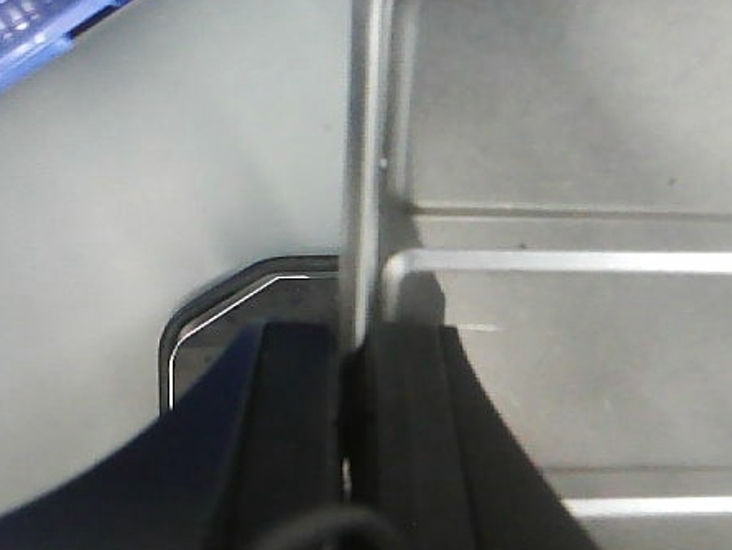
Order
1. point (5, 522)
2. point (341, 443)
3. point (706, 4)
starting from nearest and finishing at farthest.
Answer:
point (5, 522) < point (341, 443) < point (706, 4)

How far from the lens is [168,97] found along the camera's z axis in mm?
891

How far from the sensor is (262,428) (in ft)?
0.291

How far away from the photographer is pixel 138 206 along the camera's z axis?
0.907 metres

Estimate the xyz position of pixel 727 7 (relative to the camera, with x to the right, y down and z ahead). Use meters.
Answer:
(0.060, -0.044, 0.133)

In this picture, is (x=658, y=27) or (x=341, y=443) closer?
(x=341, y=443)

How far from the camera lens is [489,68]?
0.440ft

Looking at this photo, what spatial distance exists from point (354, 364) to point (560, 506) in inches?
1.37

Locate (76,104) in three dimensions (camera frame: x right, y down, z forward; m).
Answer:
(-0.329, -0.193, 0.895)

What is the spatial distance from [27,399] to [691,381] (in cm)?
91.1

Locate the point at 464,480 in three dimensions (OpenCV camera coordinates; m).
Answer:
(0.009, 0.020, 0.081)

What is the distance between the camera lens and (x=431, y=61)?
0.437ft

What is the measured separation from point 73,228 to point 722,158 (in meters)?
0.858

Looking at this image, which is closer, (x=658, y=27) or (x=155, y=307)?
(x=658, y=27)

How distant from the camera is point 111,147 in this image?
89.6 centimetres

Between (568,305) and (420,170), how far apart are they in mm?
37

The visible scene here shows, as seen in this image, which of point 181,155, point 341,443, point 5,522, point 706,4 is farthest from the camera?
point 181,155

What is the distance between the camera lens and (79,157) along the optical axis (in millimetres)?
897

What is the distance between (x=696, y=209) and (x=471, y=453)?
84 mm

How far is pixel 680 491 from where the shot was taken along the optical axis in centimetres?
16.3

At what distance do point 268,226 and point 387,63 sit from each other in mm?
815

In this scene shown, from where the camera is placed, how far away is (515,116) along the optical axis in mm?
138

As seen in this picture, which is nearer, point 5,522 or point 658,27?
point 5,522
